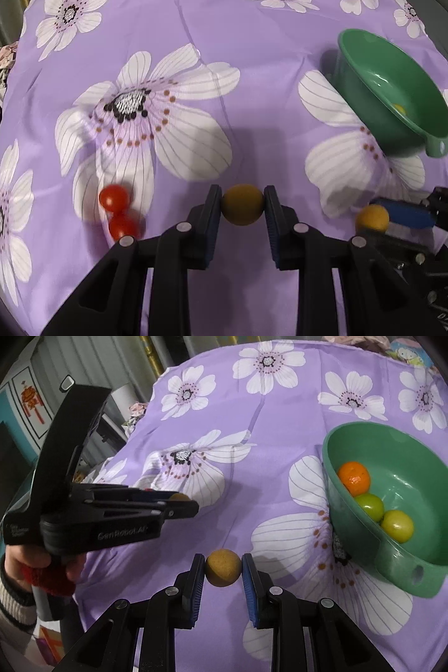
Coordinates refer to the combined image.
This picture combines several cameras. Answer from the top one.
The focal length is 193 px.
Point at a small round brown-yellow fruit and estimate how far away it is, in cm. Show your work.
Pixel: (242, 209)
Endpoints: (240, 226), (244, 183)
Apparent span = sqrt((244 - 240)^2 + (226 - 183)^2) = 43 px
Physical span: about 2.5 cm
Depth = focal length * physical span / apparent span = 193 * 2.5 / 43 = 11.2 cm
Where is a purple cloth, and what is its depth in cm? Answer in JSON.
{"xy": [213, 31], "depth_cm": 28.3}
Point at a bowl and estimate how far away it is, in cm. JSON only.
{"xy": [366, 87], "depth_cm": 15.3}
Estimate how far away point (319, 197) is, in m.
0.164
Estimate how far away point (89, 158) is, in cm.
13.6
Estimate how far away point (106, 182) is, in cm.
14.1
